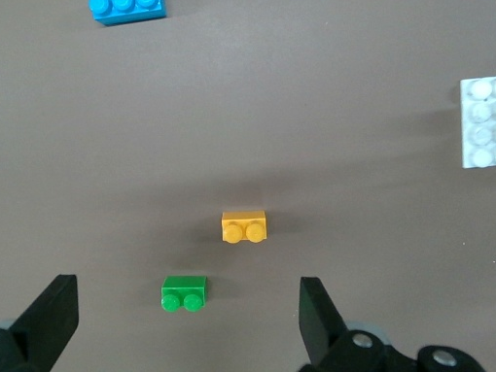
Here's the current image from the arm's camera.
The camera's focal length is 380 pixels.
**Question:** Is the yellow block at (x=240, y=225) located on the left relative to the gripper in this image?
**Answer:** nope

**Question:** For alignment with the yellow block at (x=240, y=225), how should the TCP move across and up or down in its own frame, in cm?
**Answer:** right: 5 cm, down: 9 cm

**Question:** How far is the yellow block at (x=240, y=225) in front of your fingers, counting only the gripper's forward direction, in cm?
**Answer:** 36 cm

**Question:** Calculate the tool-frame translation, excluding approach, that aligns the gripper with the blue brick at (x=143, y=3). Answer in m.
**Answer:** left: 0.08 m, up: 0.21 m

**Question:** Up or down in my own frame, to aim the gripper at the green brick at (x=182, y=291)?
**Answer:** down

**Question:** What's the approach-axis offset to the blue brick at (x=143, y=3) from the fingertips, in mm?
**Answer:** 343 mm

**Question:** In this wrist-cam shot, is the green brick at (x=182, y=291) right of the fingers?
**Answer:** nope

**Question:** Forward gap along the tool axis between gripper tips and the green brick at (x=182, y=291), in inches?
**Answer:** 14 in

